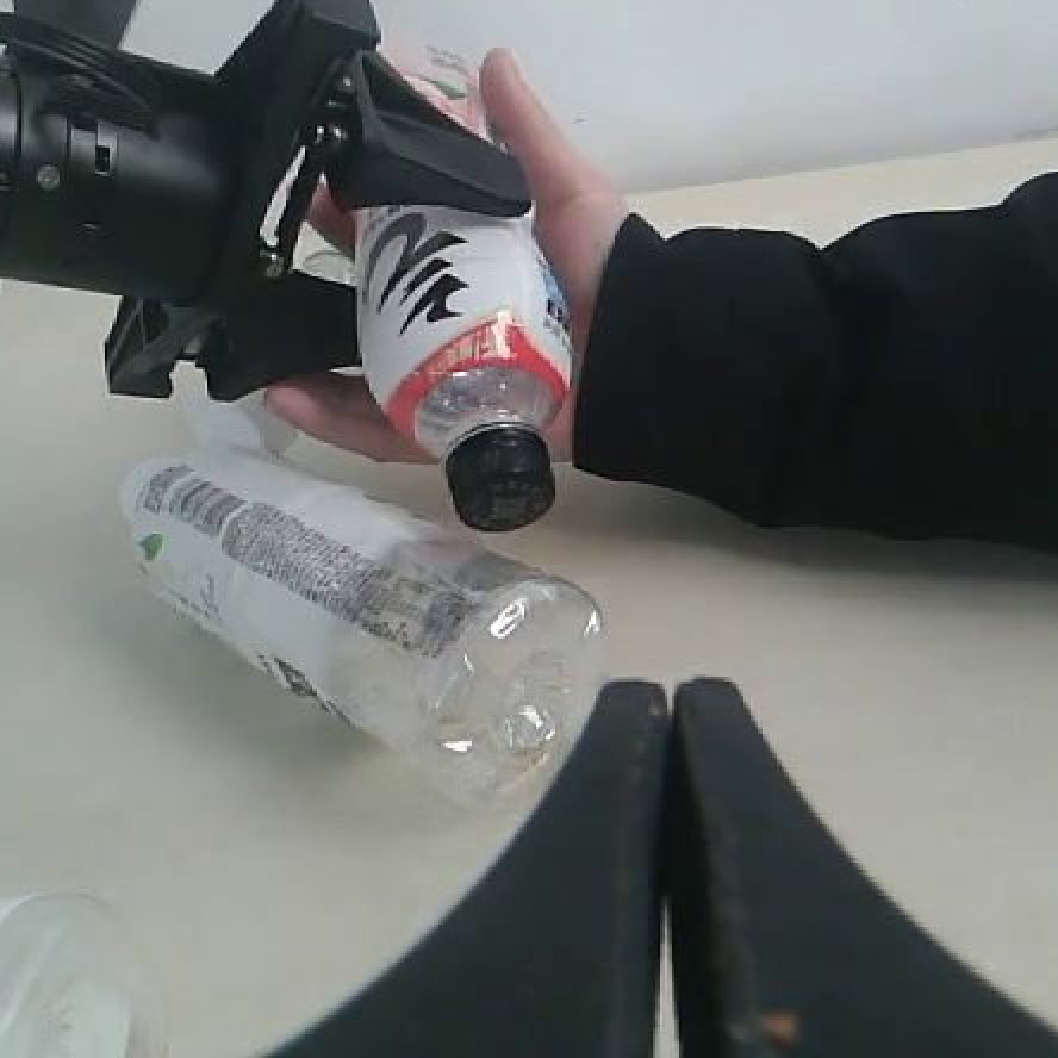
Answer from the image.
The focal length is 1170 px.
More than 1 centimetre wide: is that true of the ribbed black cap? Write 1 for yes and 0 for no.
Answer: 1
